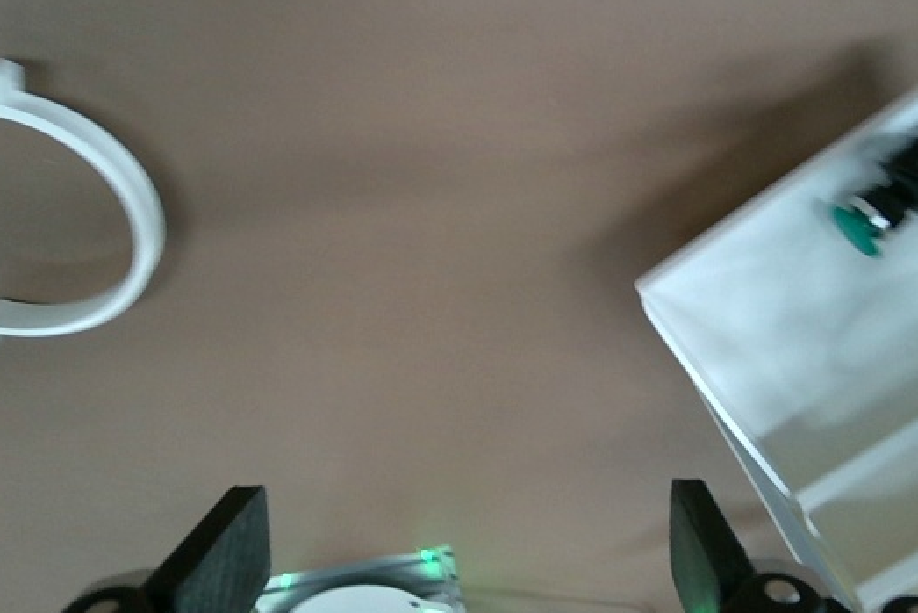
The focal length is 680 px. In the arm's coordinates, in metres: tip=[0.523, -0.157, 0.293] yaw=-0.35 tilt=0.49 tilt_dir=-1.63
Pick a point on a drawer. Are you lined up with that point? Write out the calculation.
Drawer: pixel (792, 320)
Going straight down, the gripper lands at: (422, 87)
Gap right in the picture ≈ 0.247 m
Gap up in the picture ≈ -0.171 m
Picture right, in the arm's axes = (cos(yaw), sin(yaw)) = (cos(-0.35), sin(-0.35)) = (0.939, -0.343)
Picture up, in the arm's axes = (-sin(yaw), cos(yaw)) = (0.343, 0.939)
Move = gap right × picture right + gap up × picture up = 0.247 × (0.939, -0.343) + (-0.171) × (0.343, 0.939) = (0.173, -0.245) m
Target = tip + move = (0.523, -0.157) + (0.173, -0.245) = (0.696, -0.402) m
Distance to move = √(0.173² + (-0.245)²) = 0.300 m
Lined up (within 0.02 m)? 0.300 ≥ 0.02, so no
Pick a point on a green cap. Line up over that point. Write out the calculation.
Green cap: pixel (857, 230)
Going straight down, the gripper lands at: (422, 87)
Gap right in the picture ≈ 0.258 m
Gap up in the picture ≈ -0.083 m
Picture right, in the arm's axes = (cos(yaw), sin(yaw)) = (cos(-0.35), sin(-0.35)) = (0.939, -0.343)
Picture up, in the arm's axes = (-sin(yaw), cos(yaw)) = (0.343, 0.939)
Move = gap right × picture right + gap up × picture up = 0.258 × (0.939, -0.343) + (-0.083) × (0.343, 0.939) = (0.214, -0.166) m
Target = tip + move = (0.523, -0.157) + (0.214, -0.166) = (0.737, -0.323) m
Distance to move = √(0.214² + (-0.166)²) = 0.271 m
Lined up before moving (within 0.02 m)? 0.271 ≥ 0.02, so no
